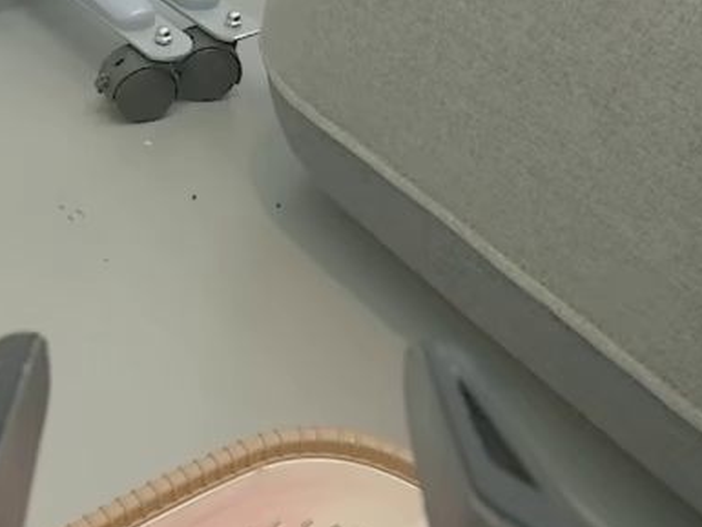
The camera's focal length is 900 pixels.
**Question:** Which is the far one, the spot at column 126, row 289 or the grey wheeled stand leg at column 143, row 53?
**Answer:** The grey wheeled stand leg at column 143, row 53.

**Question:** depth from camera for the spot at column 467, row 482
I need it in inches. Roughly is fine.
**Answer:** 3 in.

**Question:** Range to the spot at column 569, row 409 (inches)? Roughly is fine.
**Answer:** 23 in.

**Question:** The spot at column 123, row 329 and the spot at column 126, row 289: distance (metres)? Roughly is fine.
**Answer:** 0.03 m.

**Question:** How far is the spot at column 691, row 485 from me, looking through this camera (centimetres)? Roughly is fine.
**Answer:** 48 cm.

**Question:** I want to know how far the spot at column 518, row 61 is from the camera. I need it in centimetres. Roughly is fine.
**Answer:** 44 cm.

